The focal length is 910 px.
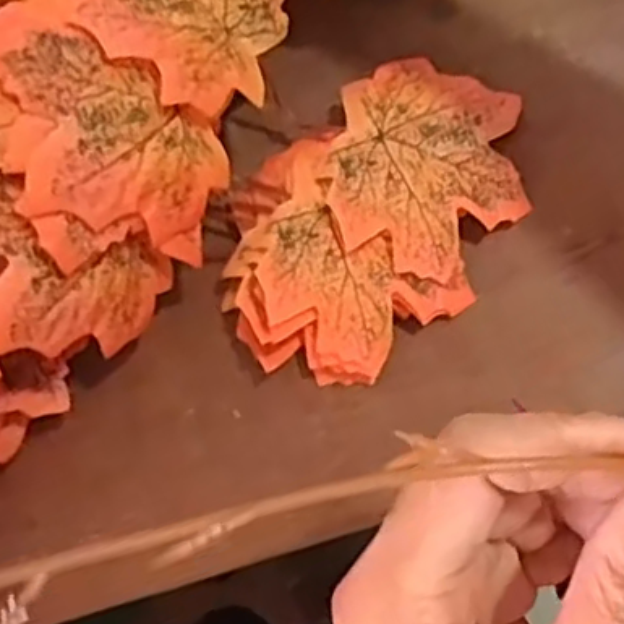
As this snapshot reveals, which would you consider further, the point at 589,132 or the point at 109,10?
the point at 589,132

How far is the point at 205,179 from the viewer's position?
1.068ft

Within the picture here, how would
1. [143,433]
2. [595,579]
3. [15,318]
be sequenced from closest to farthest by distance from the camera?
[595,579] → [15,318] → [143,433]

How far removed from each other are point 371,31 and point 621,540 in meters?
0.27

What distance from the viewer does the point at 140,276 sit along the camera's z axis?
12.88 inches

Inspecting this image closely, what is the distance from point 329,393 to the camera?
0.34m

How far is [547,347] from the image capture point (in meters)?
0.34

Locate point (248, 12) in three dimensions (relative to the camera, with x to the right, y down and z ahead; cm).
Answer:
(-2.1, -10.9, 34.8)

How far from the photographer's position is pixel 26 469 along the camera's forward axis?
0.34 metres

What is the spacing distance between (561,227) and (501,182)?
1.21 inches

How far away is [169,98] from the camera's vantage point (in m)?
0.32

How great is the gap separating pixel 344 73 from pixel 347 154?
0.05 m

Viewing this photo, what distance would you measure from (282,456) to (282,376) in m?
0.03

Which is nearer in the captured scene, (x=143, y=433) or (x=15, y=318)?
(x=15, y=318)

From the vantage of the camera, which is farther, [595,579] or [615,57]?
[615,57]

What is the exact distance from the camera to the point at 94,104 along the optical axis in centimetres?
30.7

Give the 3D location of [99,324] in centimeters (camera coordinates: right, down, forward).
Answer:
(-7.0, 0.5, 31.7)

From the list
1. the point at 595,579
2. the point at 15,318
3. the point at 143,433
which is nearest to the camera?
the point at 595,579

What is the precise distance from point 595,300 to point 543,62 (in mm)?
106

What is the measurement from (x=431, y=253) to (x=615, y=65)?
12.1cm

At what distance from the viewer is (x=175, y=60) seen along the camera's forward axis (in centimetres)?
31.7

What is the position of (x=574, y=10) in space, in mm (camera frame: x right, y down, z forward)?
(112, -127, 385)

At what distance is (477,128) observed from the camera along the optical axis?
1.168 ft
